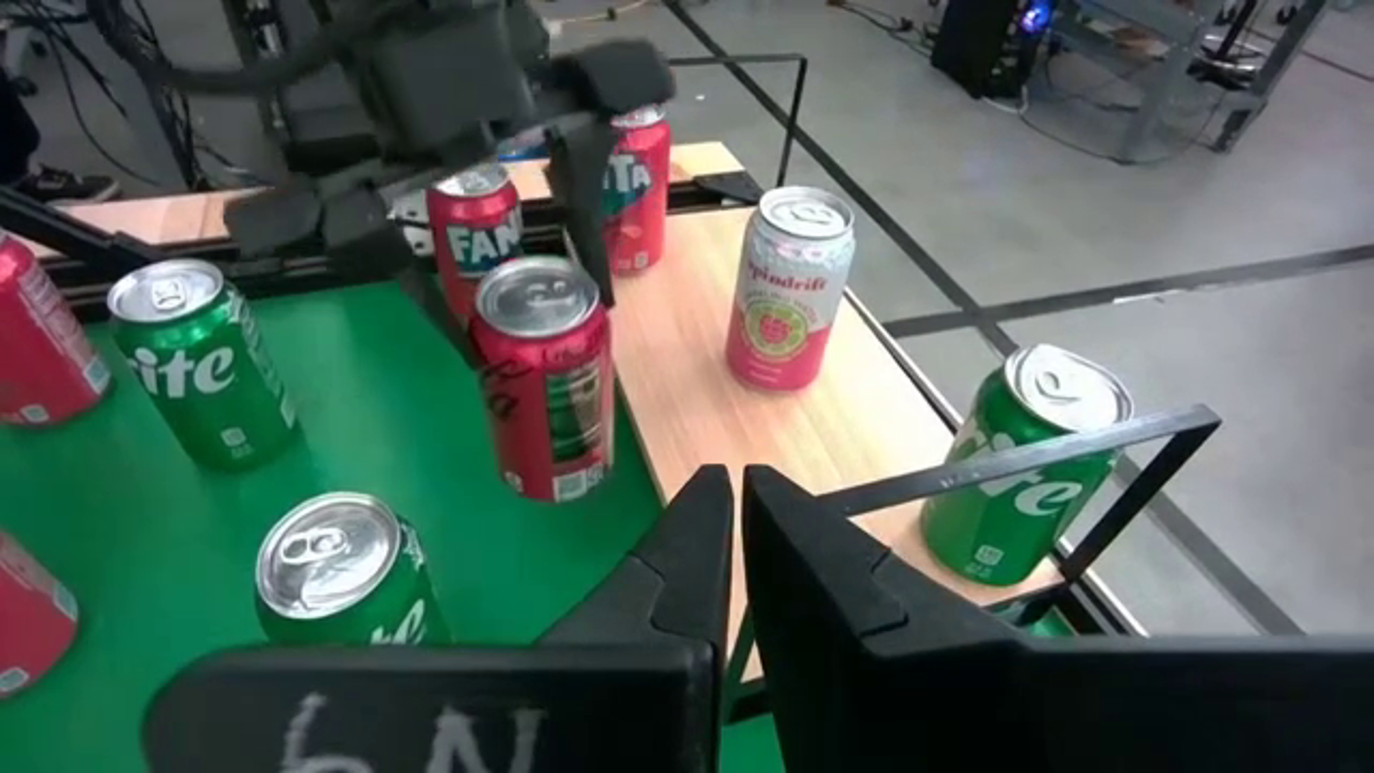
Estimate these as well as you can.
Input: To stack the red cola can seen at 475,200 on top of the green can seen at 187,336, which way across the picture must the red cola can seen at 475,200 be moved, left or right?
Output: Left.
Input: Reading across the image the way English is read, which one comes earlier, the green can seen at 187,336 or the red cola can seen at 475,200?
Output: The green can.
